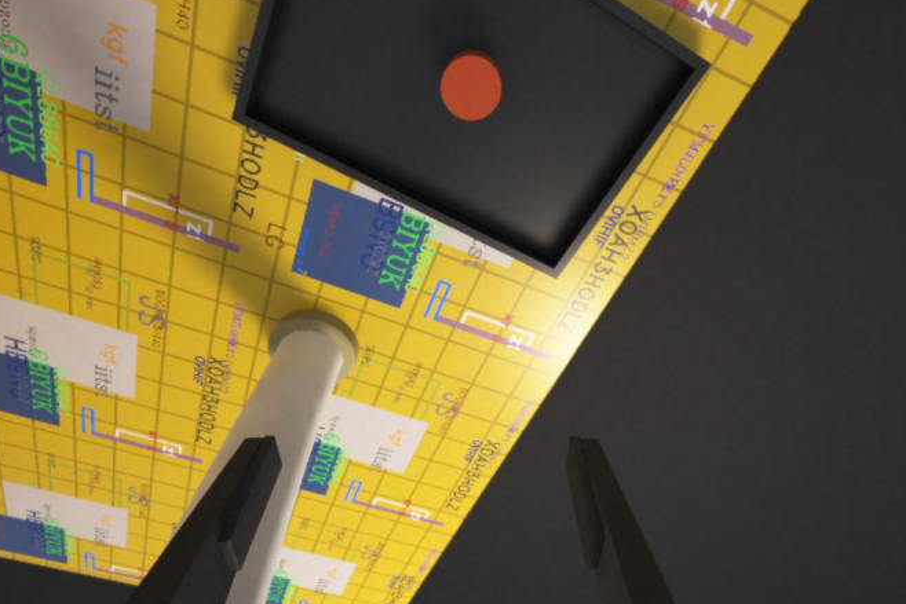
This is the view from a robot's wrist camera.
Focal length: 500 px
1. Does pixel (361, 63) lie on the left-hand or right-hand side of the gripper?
Pixel (361, 63)? left.
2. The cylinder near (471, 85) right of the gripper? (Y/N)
Y
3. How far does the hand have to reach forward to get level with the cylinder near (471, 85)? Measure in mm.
I'd say 291 mm.
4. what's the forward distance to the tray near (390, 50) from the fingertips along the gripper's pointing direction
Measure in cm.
Close to 32.9 cm.
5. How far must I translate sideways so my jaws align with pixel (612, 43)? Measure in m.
That's 0.119 m to the right.
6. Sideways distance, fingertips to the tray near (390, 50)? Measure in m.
Approximately 0.047 m to the left.
